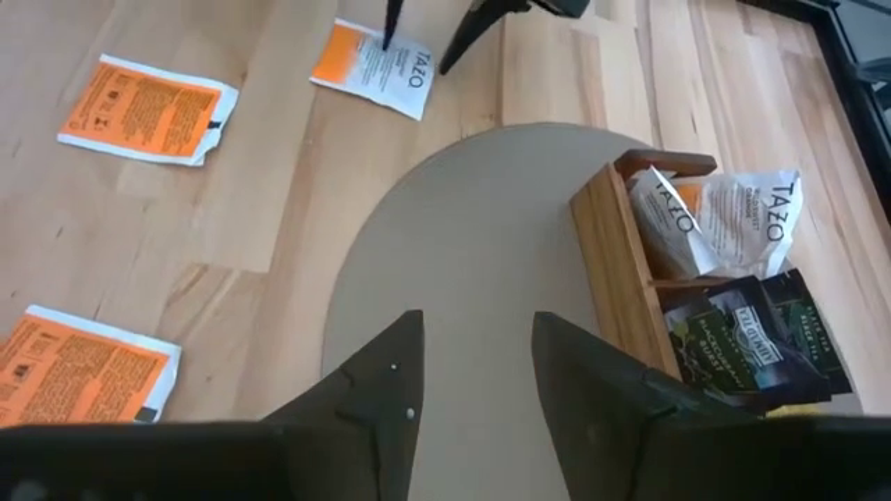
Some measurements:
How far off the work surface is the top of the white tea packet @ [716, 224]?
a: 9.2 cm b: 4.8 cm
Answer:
a: 9.2 cm
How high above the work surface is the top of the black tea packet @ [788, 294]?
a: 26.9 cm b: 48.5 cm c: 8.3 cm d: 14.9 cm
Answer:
c: 8.3 cm
